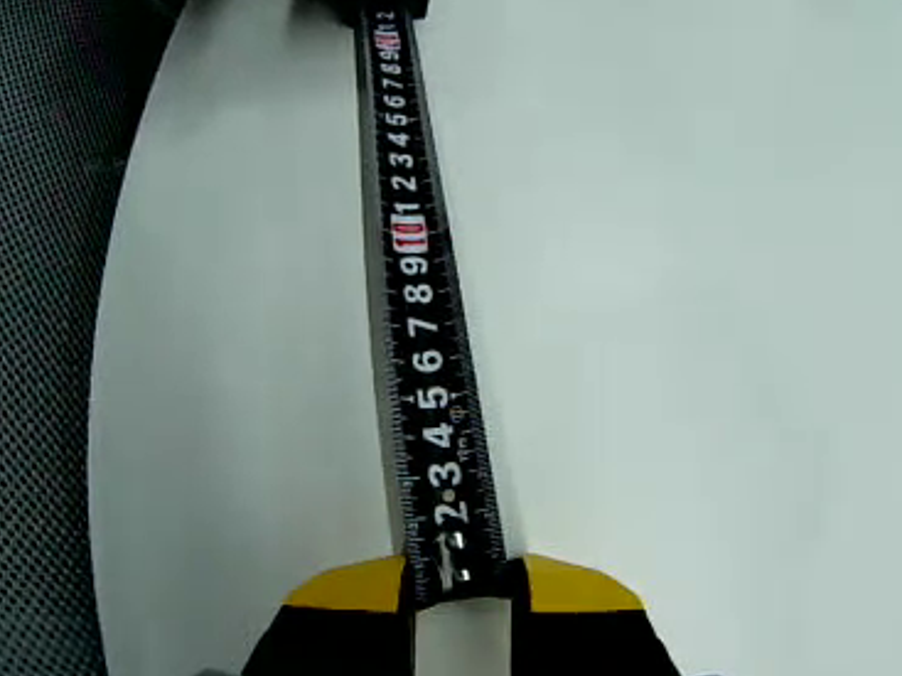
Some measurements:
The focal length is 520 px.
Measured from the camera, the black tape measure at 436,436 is 12 cm away.
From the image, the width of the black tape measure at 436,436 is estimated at 2 cm.
